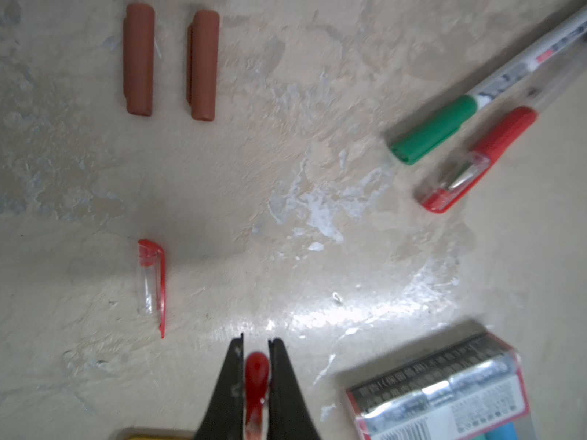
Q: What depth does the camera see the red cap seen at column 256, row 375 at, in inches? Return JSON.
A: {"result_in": 2.9}
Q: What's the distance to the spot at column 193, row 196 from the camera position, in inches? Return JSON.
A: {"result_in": 4.8}
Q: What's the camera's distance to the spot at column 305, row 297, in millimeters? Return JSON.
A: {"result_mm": 143}
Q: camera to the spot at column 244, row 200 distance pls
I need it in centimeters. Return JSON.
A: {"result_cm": 12.7}
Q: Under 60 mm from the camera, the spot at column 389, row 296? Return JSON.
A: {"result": false}
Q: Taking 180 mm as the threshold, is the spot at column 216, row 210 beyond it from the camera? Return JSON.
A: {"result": false}
